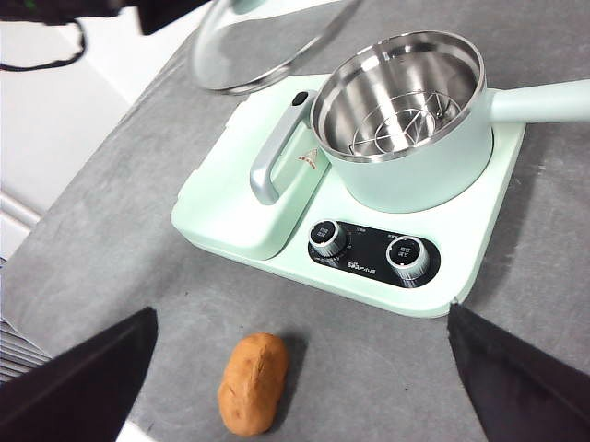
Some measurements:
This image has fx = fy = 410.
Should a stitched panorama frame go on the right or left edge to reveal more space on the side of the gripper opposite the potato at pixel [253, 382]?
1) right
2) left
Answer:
1
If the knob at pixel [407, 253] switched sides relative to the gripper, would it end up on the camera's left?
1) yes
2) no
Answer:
1
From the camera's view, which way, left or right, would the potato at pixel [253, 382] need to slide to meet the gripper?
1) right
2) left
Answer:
1
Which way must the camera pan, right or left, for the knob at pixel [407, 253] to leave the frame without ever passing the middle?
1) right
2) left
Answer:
2
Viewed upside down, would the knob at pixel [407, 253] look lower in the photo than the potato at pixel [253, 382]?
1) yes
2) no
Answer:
1
